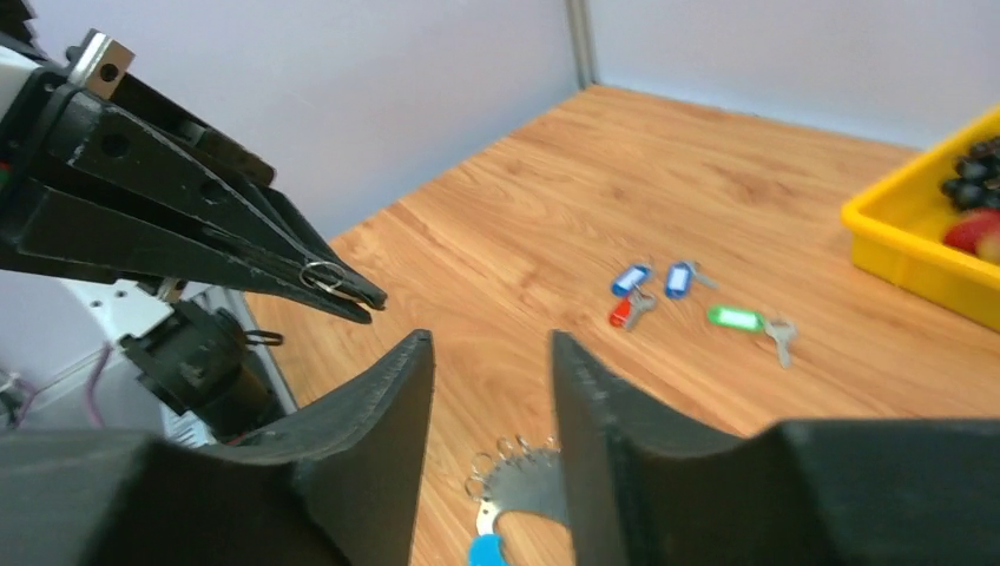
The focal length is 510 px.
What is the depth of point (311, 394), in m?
0.537
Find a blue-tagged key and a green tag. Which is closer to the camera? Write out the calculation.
Blue-tagged key: pixel (637, 274), depth ≈ 53.6 cm
Green tag: pixel (730, 317), depth ≈ 46.4 cm
Depths: 46.4 < 53.6
Closer to the camera: green tag
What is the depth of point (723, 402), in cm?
40.9
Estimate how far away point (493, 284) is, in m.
0.592
